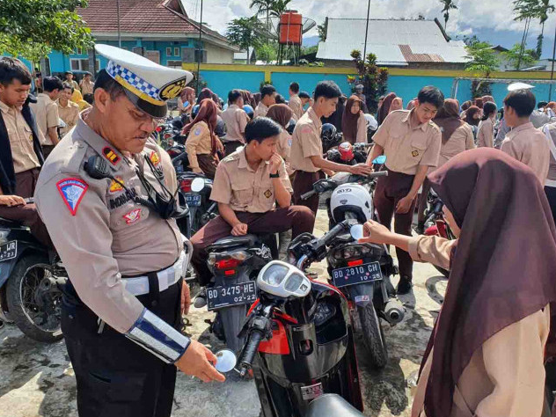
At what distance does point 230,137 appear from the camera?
646cm

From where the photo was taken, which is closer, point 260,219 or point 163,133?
point 260,219

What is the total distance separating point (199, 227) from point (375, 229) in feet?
10.8

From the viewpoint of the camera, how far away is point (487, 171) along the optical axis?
3.79 feet

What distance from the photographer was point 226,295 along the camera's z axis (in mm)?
2653

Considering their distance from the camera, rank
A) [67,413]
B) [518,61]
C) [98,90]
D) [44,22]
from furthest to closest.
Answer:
1. [518,61]
2. [44,22]
3. [67,413]
4. [98,90]

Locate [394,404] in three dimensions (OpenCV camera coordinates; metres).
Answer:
(0.71, 1.20, 2.53)

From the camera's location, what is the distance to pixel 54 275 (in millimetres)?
3076

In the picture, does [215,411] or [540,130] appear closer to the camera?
[215,411]

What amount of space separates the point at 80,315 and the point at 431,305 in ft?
10.0

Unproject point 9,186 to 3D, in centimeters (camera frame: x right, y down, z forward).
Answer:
(-203, -17, 317)

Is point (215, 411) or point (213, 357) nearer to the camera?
point (213, 357)

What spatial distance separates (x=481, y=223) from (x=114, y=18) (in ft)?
83.1

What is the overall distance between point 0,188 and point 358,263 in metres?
2.66

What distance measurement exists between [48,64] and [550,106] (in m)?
20.8

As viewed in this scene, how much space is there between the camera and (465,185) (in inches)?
47.2

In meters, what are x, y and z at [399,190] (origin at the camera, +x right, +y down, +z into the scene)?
(1.15, -0.17, 3.90)

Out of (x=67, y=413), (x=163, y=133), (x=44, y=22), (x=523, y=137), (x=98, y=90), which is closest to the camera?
(x=98, y=90)

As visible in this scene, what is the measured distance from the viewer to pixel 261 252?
2.93m

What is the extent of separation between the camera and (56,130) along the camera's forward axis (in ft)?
16.0

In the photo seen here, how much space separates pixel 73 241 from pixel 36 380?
1.95 m

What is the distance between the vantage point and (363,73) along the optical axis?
17541 mm

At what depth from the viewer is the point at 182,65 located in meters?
18.7
